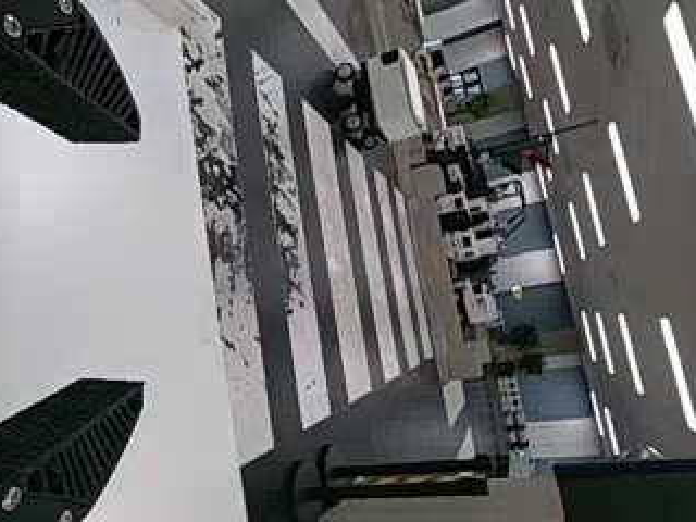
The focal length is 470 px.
In terms of distance to the camera, between pixel column 322, row 244 and pixel column 614, row 77 the larger belongs to pixel column 614, row 77.
The estimated distance from pixel column 573, row 390 to pixel column 675, row 366 is 876 centimeters.
From the camera, pixel column 573, row 390 is more distant than pixel column 538, row 499 by 1109 centimeters.
From the lens, pixel column 549, row 125 is about 1050 centimeters away.
From the viewpoint of this photo, pixel column 346, row 318 is 349 centimeters away.
